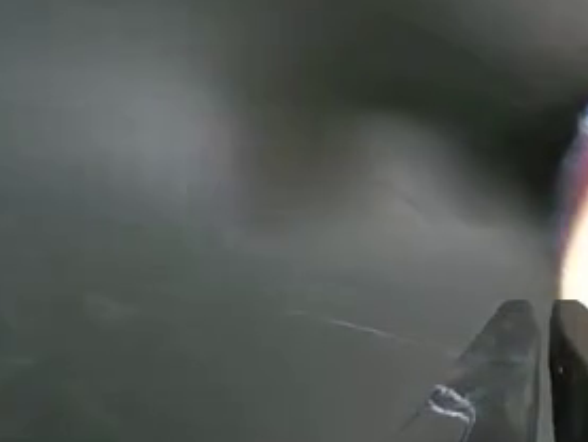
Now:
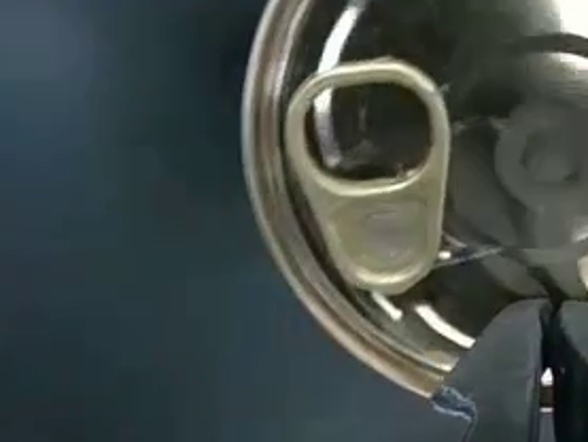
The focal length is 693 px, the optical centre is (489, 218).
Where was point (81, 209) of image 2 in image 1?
[282, 318]
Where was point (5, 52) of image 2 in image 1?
[246, 211]
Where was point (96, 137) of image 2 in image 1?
[300, 268]
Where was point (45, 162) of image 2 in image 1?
[262, 285]
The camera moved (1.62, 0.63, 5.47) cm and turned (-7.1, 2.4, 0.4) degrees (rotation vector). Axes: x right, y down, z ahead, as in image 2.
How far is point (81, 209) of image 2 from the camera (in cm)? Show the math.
Match in image 1: (282, 318)
Lens distortion: small
Without the rotation = (282, 318) rotated by (7.1, -2.4, -0.4) degrees = (253, 234)
Parallax in x = 253 - 81 = 172 px
Pixels from centre = 253 - 489 = -236 px
Depth = (focal length * move right - pixels from centre * move ahead) / parallax = (693 * 1.62 - (-236) * 5.47) / 172 = (1122.66 - (-1290.92)) / 172 = 2413.58 / 172 = 14.0 cm
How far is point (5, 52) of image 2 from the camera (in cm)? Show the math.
Match in image 1: (246, 211)
Lens distortion: too large to triangulate
Depth ≈ 12.5 cm
